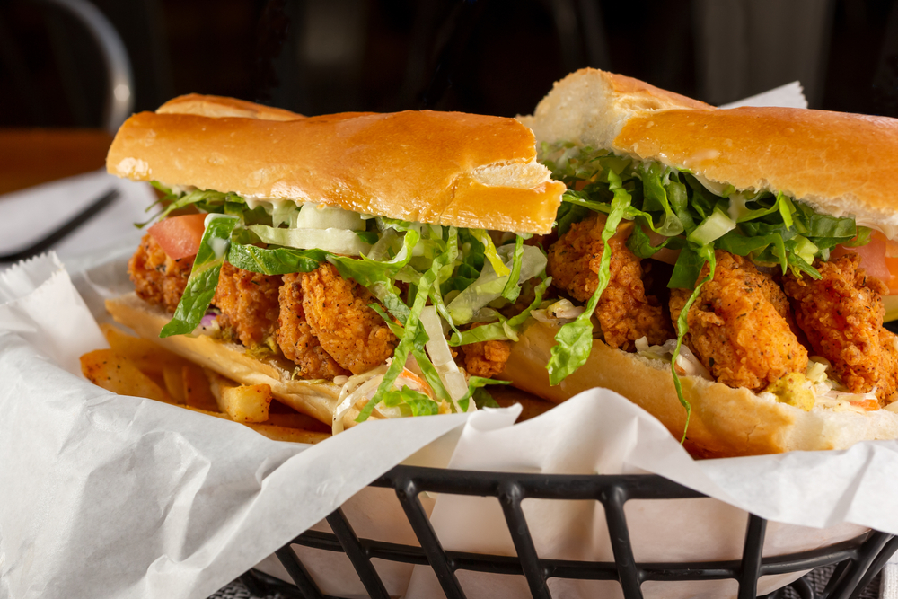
**What distance separates the bread bottom half at [233, 361] from the bread top half at [347, 162]?**
About 9.5 cm, straight-line.

**Work out how far the bread top half at [347, 162] is from the camera's viewpoint.**
It's roughly 31.8 cm from the lens.

**How far is the fried shrimp at [740, 325] from where the picture was taken?**
The fried shrimp at [740, 325] sits about 28.9 cm away.

**At what distance from the camera does the bread bottom half at [233, 361] appear?**
36.3 cm from the camera.

**What is the true 3D distance from pixel [121, 418] to the fried shrimp at [740, 325]?**
Estimated: 19.1 cm.

**Out of pixel [60, 502] and pixel [623, 106], which one is the farther away?**
Looks like pixel [623, 106].

